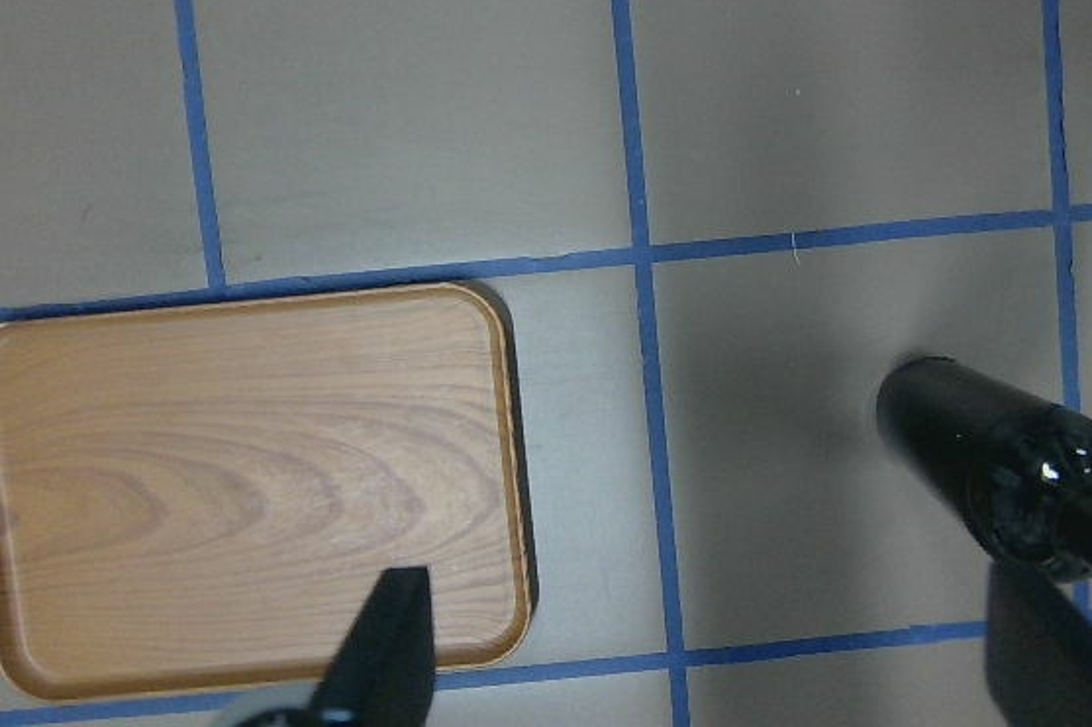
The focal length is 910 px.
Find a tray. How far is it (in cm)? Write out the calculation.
Position in the image: (257, 481)
Edges: (239, 301), (274, 680)
Size in pixels = √((274 - 239)² + (680 - 301)²) = 381 px
Real size ≈ 22.3 cm
Distance from the camera = focal length · real size / size in pixels = 910 · 22.3 / 381 = 53.3 cm
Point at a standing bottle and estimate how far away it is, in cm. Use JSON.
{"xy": [1049, 481], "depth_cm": 35.4}
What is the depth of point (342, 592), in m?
0.525
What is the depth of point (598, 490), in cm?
52.5
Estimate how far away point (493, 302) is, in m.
0.518
